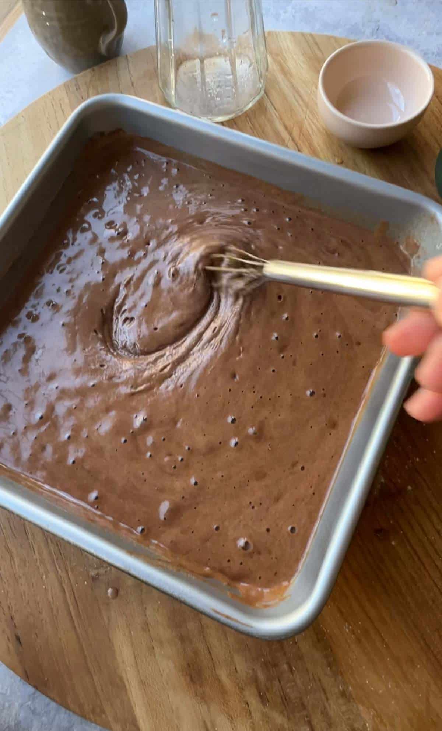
the gold whisk vs the ceramic bowl nearer: the gold whisk
the point at 246,544 depth from viewpoint: 0.40 metres
measured distance the ceramic bowl @ 373,93 to the gold whisk @ 321,278: 0.18 metres
the point at 370,60 z distance from camera: 0.49 metres
the point at 41,333 range from camera: 0.45 metres
the point at 41,333 → the point at 246,544 length: 0.16 metres
